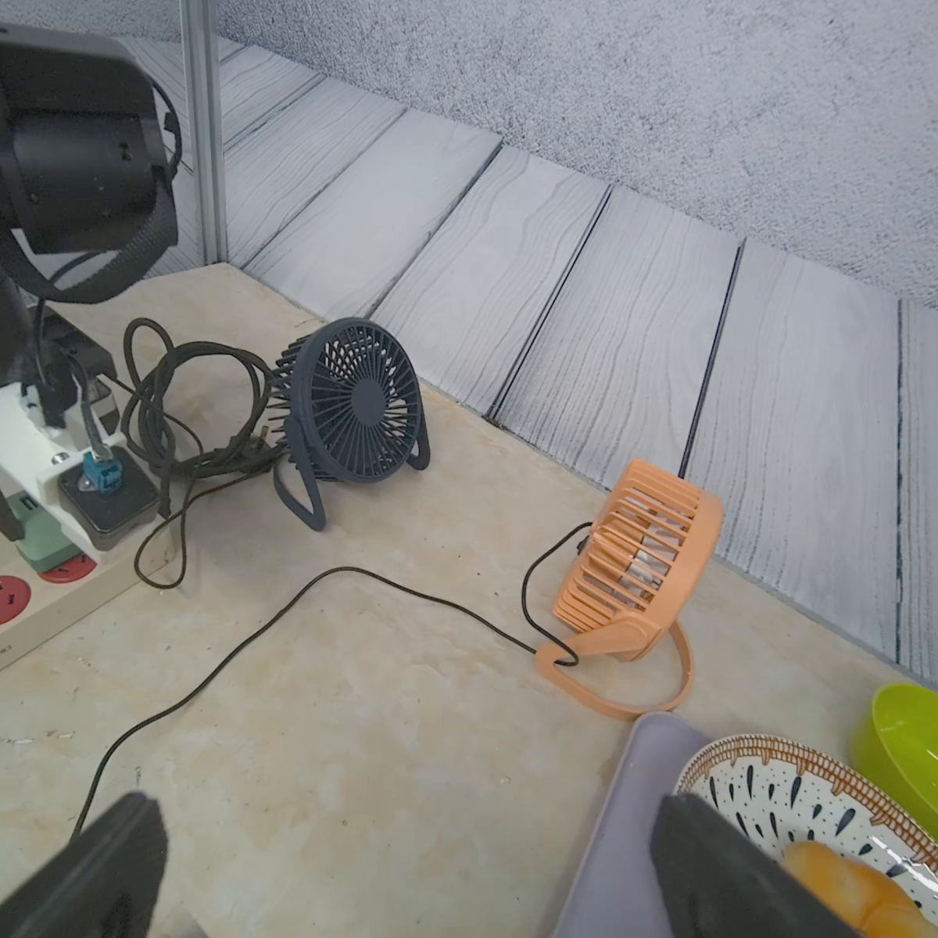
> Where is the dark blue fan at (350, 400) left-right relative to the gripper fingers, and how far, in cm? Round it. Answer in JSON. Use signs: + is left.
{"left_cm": 5}
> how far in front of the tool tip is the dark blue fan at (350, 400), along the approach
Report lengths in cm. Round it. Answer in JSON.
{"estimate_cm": 35}
